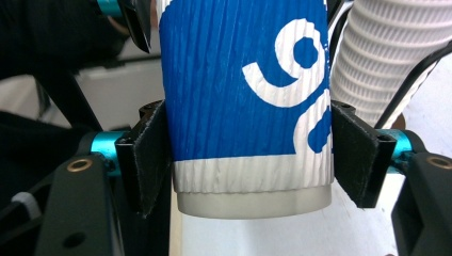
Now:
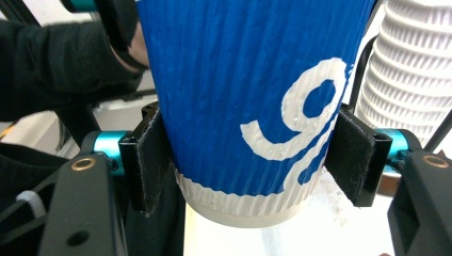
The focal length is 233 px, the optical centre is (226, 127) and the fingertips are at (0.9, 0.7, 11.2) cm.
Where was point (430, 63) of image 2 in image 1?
[398, 34]
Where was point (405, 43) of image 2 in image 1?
[377, 14]
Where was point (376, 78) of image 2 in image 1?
[350, 48]
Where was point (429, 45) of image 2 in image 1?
[399, 17]
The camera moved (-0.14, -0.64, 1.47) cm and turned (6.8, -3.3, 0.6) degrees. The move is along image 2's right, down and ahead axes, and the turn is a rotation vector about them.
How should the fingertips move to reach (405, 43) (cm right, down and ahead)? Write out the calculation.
Same point in image 1: (377, 14)
Lens distortion: small, but there's too little parallax to triangulate reliably
Estimated depth ≈ 15.5 cm
Right of the camera ≈ 12.1 cm
Down from the camera ≈ -5.7 cm
From the fingertips = (right, down, depth) − fingertips = (12.1, -5.7, 15.5) − (0.9, 0.7, 11.2) = (11.2, -6.4, 4.3) cm
Between the fingers? no
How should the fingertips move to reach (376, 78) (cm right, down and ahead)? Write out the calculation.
Same point in image 1: (350, 48)
Lens distortion: small, but there's too little parallax to triangulate reliably
Estimated depth ≈ 18.7 cm
Right of the camera ≈ 12.2 cm
Down from the camera ≈ -4.0 cm
From the fingertips = (right, down, depth) − fingertips = (12.2, -4.0, 18.7) − (0.9, 0.7, 11.2) = (11.3, -4.7, 7.5) cm
Between the fingers? no
